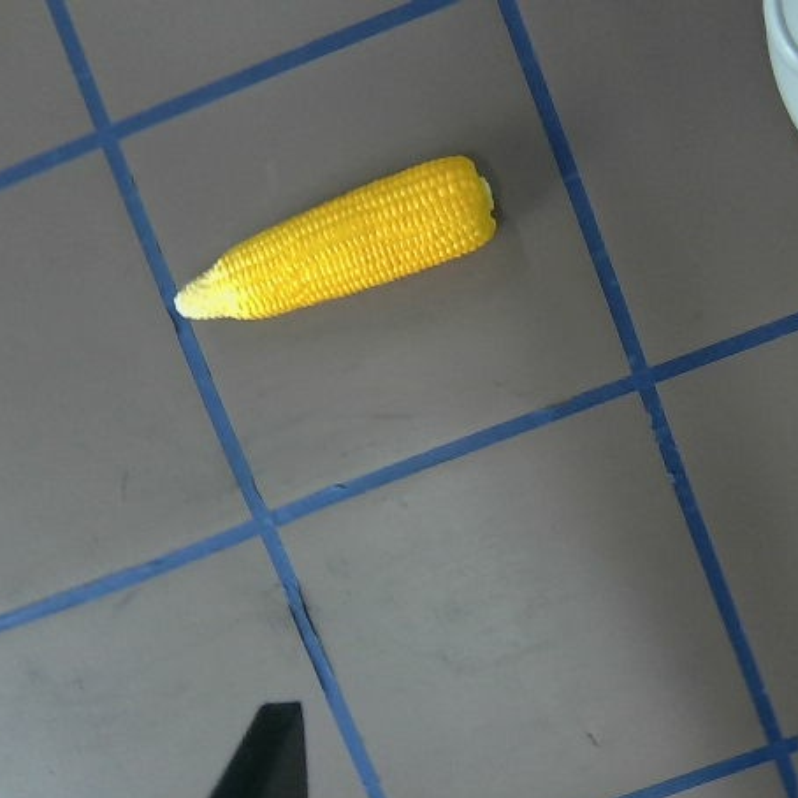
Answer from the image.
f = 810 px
Compute the x-y correction (tool frame, no approach) needed to point the gripper at the corn at (417, 218). Shift it 46 mm to the left and 135 mm up.
From the fingertips, how far forward (along the gripper axis) is the corn at (417, 218)? Still 273 mm.
